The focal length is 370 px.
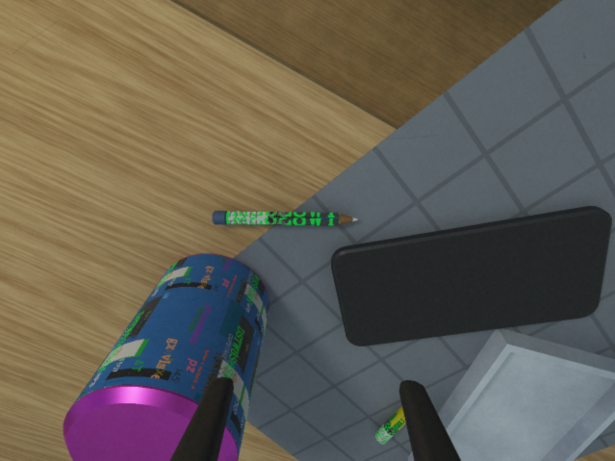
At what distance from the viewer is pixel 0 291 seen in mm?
259

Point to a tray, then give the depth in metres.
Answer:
[529,401], 0.281 metres

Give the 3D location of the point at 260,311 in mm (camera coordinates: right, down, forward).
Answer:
(-28, 48, 222)

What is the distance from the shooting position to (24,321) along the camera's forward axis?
0.27 m

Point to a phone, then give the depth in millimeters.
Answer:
(474, 277), 228 millimeters

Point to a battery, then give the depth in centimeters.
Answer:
(391, 426), 29.1 centimeters

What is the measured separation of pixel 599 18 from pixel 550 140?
5.7cm

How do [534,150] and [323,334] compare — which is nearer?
[534,150]

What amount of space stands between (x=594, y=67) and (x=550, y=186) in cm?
6.1

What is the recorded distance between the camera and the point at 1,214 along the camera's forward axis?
232mm

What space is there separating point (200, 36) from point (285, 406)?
26.6 centimetres

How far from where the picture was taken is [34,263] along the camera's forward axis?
0.25 metres

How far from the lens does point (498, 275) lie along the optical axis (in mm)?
227

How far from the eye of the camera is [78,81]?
195 mm

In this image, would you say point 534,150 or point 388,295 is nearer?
point 534,150

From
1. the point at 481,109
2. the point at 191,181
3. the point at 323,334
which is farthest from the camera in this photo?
the point at 323,334

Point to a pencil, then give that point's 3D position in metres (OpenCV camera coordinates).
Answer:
[280, 218], at (-0.016, -0.007, 0.216)

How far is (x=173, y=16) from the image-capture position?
18.0 centimetres

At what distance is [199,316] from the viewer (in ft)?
0.60

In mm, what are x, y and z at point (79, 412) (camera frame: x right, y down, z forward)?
(-89, 71, 145)

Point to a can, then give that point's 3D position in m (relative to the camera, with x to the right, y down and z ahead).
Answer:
(174,365), at (-0.055, 0.056, 0.154)

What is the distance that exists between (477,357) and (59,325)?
304 mm
